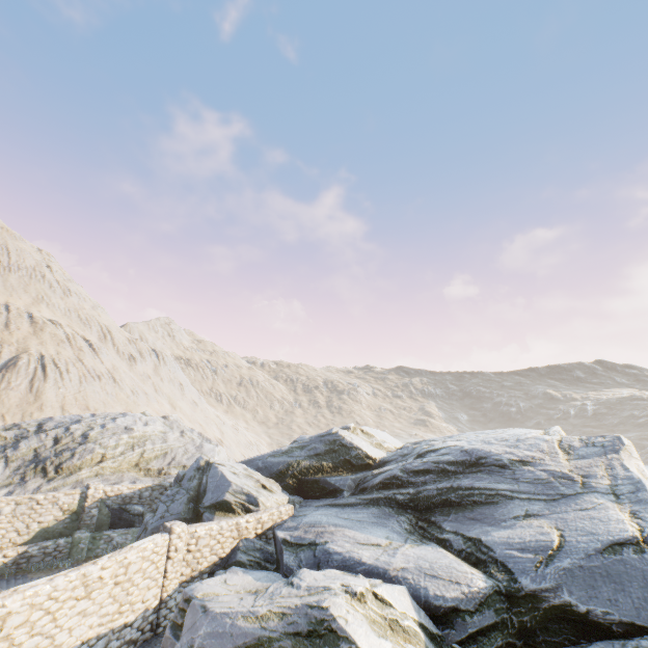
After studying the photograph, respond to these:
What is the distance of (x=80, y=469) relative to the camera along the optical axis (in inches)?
857

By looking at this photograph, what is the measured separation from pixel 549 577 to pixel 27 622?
43.2 feet

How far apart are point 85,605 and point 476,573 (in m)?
11.0

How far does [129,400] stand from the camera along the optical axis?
2326 inches

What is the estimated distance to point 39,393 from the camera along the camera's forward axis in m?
45.5

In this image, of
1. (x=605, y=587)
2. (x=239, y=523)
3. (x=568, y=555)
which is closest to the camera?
(x=605, y=587)

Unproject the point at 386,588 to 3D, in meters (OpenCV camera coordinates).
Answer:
(1.63, 6.90, 8.70)

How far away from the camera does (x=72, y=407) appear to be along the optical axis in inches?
1851

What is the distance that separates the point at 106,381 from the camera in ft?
191

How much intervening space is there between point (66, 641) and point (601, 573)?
561 inches

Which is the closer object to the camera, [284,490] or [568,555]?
[568,555]

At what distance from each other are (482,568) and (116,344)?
84830 millimetres

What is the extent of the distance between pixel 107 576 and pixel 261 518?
648 cm

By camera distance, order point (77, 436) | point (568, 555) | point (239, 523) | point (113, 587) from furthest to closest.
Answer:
point (77, 436) > point (239, 523) > point (113, 587) > point (568, 555)

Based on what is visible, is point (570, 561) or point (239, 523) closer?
point (570, 561)

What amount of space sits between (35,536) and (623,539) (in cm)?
2371

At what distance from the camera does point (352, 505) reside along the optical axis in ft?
53.7

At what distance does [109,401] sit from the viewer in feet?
179

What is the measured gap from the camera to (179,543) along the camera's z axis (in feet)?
40.2

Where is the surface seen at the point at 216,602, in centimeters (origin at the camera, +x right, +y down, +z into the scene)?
(-273, 710, 848)

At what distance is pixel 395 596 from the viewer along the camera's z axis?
8.61m

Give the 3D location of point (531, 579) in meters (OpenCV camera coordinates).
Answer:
(5.52, 6.84, 8.89)

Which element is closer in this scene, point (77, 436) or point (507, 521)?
point (507, 521)
